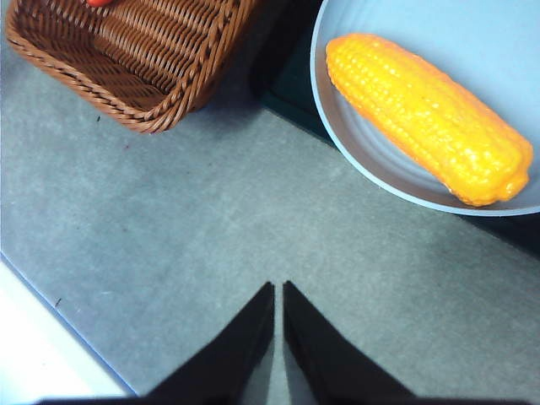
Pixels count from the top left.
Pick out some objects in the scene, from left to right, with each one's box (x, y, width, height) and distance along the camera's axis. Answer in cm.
brown wicker basket: [6, 0, 256, 132], 31.7 cm
light blue plate: [310, 0, 230, 216], 23.3 cm
yellow corn cob: [327, 34, 205, 172], 19.7 cm

